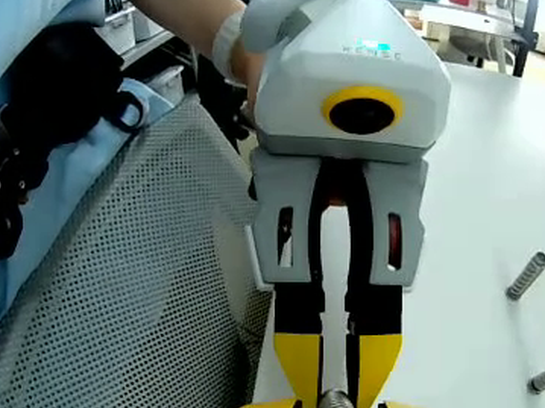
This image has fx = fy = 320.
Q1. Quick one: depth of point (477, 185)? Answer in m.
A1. 0.326 metres, roughly.

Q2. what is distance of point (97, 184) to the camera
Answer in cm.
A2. It's about 20.4 centimetres away.

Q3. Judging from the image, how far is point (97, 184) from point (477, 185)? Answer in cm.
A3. approx 38.3 centimetres

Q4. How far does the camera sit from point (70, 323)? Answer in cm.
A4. Its depth is about 16.8 centimetres.

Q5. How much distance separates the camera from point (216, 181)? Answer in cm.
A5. Roughly 28.5 centimetres.

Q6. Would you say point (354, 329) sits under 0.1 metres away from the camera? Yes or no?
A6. No

